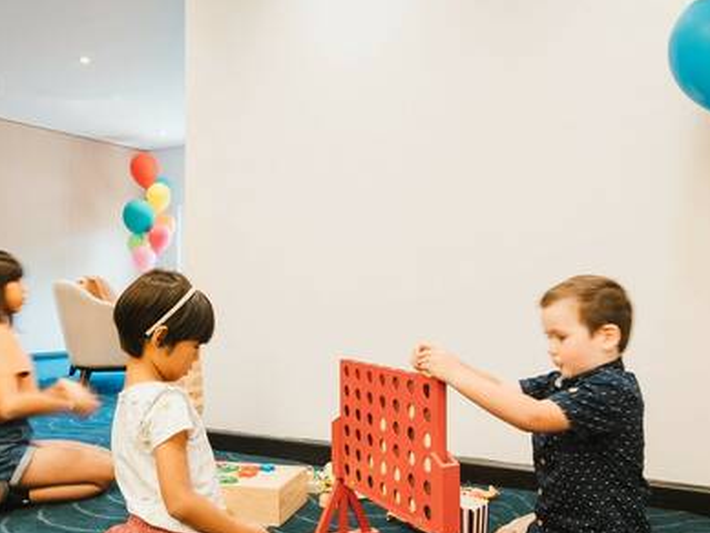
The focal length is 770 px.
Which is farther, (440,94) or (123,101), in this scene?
(123,101)

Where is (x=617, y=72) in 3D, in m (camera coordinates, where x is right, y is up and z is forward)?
(0.99, 0.73, 3.04)

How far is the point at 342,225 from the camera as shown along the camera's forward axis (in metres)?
3.57

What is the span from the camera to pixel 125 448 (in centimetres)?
172

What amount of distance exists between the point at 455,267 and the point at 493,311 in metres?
0.25

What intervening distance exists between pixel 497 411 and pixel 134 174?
7.73m

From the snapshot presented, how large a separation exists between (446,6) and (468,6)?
0.32ft

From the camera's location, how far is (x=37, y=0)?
5387 millimetres

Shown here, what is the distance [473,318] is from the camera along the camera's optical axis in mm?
3245

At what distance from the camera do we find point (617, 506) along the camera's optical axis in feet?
6.21

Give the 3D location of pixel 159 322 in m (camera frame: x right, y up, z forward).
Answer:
(-0.44, -0.13, 1.69)

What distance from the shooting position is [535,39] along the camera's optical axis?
125 inches

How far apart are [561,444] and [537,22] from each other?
6.23 ft

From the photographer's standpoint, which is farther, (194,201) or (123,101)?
(123,101)

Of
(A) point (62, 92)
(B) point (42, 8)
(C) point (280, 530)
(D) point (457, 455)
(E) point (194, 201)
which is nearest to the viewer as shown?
(C) point (280, 530)

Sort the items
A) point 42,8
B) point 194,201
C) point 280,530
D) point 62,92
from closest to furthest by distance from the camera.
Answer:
1. point 280,530
2. point 194,201
3. point 42,8
4. point 62,92

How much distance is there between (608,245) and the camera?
302 cm

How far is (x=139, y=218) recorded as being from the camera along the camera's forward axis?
828 cm

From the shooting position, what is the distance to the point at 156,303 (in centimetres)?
169

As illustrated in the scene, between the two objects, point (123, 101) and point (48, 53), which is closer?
point (48, 53)

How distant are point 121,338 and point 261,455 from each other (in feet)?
6.66

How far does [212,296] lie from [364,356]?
915 mm

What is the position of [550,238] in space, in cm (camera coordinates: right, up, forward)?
(77, 11, 312)
